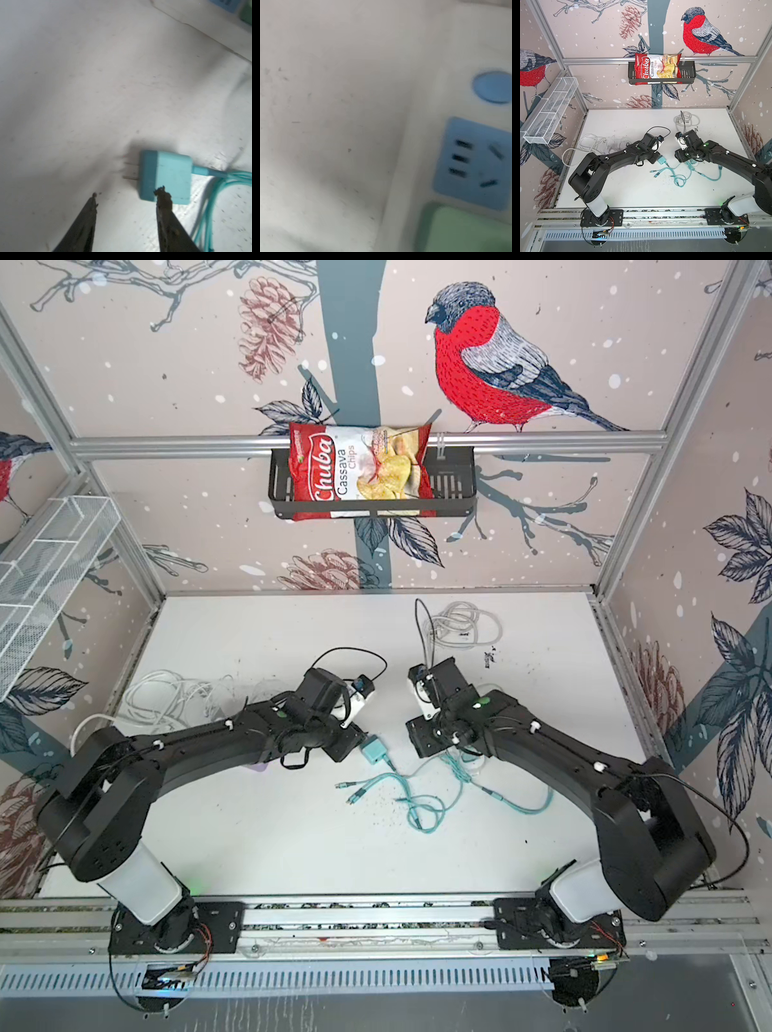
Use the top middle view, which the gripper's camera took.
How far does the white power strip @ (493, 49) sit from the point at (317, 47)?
From the point at (317, 47) to the white power strip @ (493, 49) it is 0.084 meters.
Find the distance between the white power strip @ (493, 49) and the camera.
In camera coordinates, the white power strip @ (493, 49) has a depth of 0.178 meters.
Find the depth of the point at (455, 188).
In this image, the depth of the point at (455, 188) is roughly 0.172 meters.
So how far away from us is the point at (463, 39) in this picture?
Relative to the camera, the point at (463, 39) sits at a depth of 0.175 meters.
